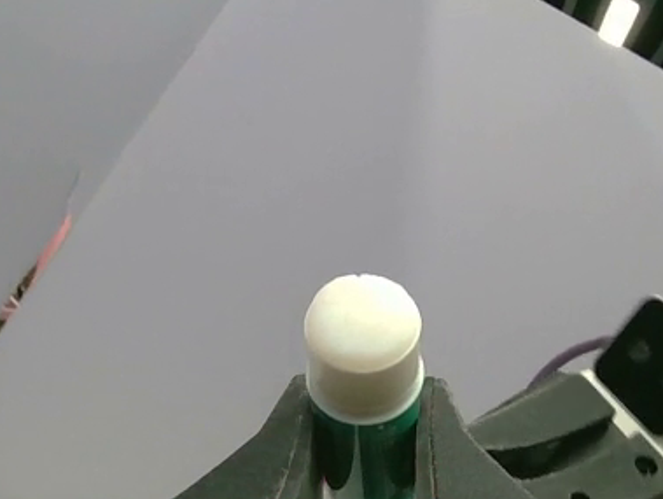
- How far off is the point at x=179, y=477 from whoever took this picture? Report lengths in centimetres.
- 85.8 cm.
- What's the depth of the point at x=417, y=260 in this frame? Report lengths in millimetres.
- 828 mm.
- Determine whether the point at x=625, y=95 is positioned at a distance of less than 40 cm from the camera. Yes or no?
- No.
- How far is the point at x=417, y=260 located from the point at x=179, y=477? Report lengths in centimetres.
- 40.1 cm.
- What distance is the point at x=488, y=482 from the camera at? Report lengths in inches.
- 3.3 in.
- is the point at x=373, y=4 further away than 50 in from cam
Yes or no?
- No.
